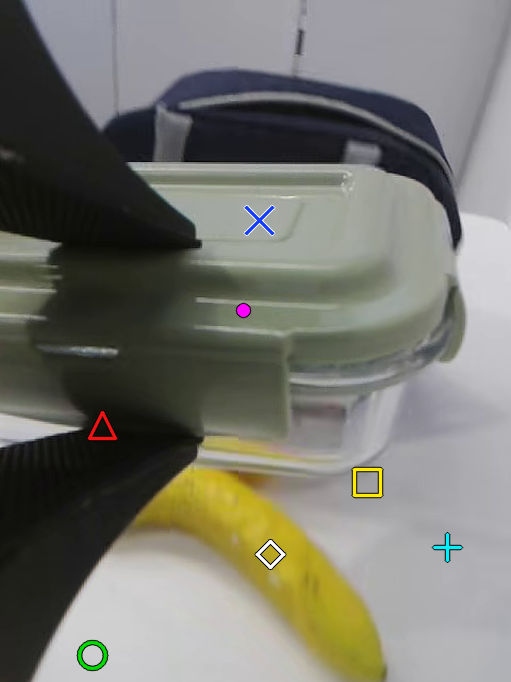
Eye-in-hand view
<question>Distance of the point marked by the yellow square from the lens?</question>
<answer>I'd say 37.4 centimetres.</answer>
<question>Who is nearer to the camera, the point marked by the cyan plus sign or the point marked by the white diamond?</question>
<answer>The point marked by the white diamond, by the look of it.</answer>
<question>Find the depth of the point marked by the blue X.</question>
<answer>13.5 centimetres or so.</answer>
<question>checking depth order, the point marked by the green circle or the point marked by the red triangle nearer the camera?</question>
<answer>The point marked by the red triangle is nearer.</answer>
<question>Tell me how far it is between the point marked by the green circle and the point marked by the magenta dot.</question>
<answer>Around 24.1 centimetres, point to point.</answer>
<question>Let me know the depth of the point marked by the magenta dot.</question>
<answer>Depth: 10.3 centimetres.</answer>
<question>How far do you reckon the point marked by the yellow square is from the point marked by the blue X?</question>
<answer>I get 28.2 centimetres.</answer>
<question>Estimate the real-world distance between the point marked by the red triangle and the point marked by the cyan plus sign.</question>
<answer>approx 28.7 centimetres</answer>
